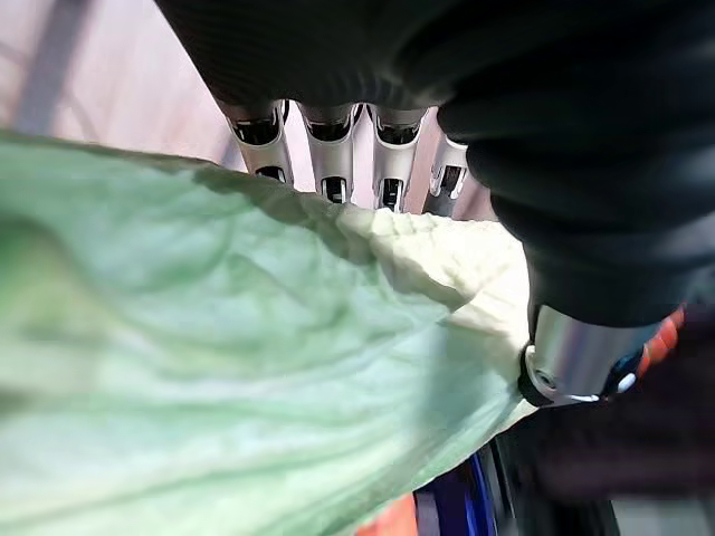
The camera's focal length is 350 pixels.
I'd like the distance from the camera to the surface at (292,265).
A: 46 cm
B: 23 cm
C: 6 cm
D: 11 cm
D
I'd like the distance from the camera to the surface at (459,374).
A: 10 cm
B: 7 cm
C: 15 cm
A
I'd like the distance from the camera to the surface at (10,498).
A: 30 cm
B: 15 cm
C: 7 cm
C
I'd like the distance from the camera to the surface at (205,317).
A: 3 cm
B: 2 cm
C: 10 cm
D: 6 cm
C
I'd like the distance from the camera to the surface at (599,314).
A: 14 cm
B: 7 cm
B
I'd like the distance from the camera to the surface at (273,384).
A: 15 cm
B: 22 cm
C: 7 cm
D: 10 cm
D
